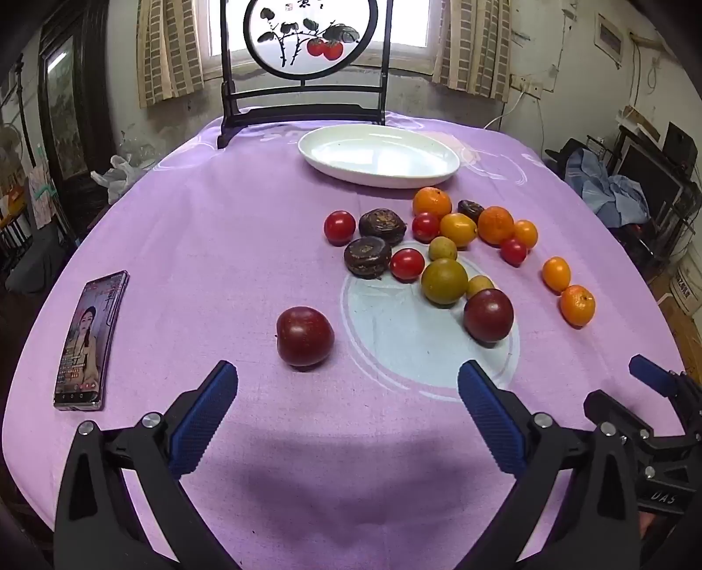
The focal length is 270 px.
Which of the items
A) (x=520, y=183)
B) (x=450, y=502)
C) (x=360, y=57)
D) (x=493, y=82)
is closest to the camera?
(x=450, y=502)

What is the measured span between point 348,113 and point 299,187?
30.2 centimetres

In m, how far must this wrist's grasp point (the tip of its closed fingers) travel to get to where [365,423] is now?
0.057

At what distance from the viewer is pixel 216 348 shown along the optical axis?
18.4 cm

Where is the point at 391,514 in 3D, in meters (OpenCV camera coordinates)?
(0.026, 0.132, 0.115)

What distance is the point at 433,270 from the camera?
0.678ft

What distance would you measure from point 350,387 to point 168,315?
167mm

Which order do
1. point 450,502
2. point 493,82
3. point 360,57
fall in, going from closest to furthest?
point 450,502 → point 493,82 → point 360,57

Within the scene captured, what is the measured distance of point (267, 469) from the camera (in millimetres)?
131

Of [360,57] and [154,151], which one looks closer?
[360,57]

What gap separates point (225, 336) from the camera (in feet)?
0.628

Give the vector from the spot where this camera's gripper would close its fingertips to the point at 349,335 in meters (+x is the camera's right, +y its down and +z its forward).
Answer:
(0.002, 0.000, 0.067)

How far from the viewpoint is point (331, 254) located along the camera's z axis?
10.05 inches

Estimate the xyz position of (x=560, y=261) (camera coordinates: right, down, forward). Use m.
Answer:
(0.232, -0.030, 0.225)

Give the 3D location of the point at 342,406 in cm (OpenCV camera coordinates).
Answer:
(-0.2, 7.6, 16.2)

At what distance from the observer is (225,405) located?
95 mm

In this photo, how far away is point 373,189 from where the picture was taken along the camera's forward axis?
1.119ft

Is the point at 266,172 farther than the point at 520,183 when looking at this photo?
No

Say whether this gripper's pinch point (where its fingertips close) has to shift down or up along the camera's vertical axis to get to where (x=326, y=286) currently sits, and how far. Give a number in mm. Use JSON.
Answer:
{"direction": "up", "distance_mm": 37}

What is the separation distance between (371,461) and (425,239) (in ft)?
0.699

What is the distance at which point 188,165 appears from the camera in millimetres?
391

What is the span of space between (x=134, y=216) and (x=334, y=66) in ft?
1.480

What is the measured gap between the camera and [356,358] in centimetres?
18.5

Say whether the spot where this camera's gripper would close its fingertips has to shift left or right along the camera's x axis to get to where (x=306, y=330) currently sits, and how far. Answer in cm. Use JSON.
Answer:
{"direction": "left", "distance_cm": 2.4}

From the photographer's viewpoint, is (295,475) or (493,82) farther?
(493,82)

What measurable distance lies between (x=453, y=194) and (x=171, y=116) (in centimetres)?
136.6

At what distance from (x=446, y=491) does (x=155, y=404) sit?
207 millimetres
